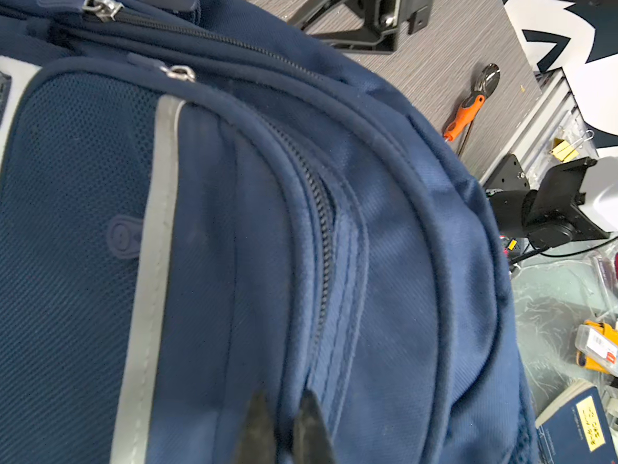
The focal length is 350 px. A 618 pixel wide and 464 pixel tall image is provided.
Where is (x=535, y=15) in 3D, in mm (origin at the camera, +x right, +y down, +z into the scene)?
(381, -346, 622)

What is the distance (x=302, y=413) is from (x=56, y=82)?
0.132 metres

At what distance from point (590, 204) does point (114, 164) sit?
441 mm

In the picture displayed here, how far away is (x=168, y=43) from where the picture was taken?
0.435ft

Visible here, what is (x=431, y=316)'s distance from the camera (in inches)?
4.41

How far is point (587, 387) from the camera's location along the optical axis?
65.5 cm

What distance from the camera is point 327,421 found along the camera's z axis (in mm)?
100

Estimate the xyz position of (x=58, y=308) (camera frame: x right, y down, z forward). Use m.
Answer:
(-0.088, 0.025, 0.117)

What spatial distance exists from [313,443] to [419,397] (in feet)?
0.166

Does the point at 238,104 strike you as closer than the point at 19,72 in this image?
Yes

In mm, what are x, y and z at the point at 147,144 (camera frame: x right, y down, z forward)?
(-53, -27, 108)

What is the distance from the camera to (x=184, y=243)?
0.350 feet

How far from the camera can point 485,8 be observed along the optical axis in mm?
563

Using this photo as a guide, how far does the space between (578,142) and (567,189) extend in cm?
37.4

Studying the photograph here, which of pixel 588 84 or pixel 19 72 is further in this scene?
pixel 588 84

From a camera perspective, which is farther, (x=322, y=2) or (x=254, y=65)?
(x=322, y=2)

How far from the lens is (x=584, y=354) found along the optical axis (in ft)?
2.262

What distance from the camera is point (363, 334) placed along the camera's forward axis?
11.0cm

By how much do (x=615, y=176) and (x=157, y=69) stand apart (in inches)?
16.91

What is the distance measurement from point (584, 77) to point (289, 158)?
2.535ft

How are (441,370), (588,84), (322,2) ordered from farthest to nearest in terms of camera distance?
(588,84) → (322,2) → (441,370)

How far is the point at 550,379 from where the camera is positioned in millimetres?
654

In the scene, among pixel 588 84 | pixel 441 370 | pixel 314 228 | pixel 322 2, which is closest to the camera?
pixel 314 228
